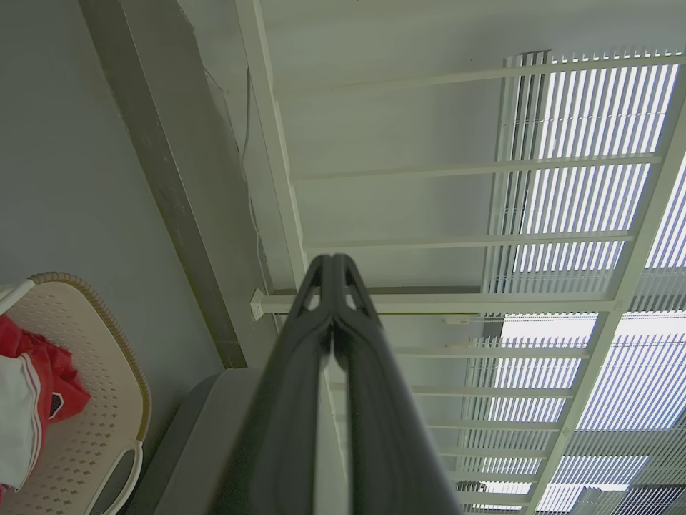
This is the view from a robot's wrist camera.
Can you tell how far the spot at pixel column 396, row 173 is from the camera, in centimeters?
Approximately 77.8 centimeters
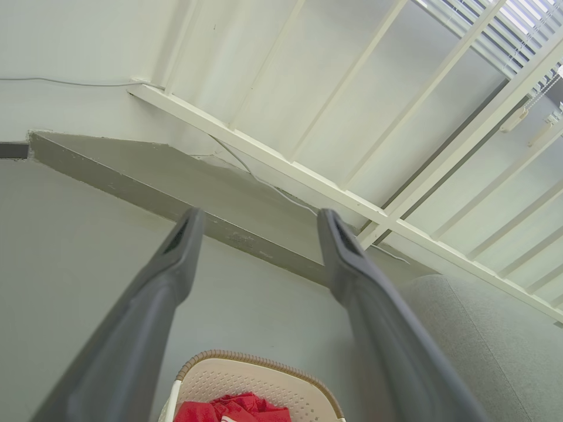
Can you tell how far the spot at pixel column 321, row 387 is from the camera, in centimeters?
Approximately 51.9 centimeters
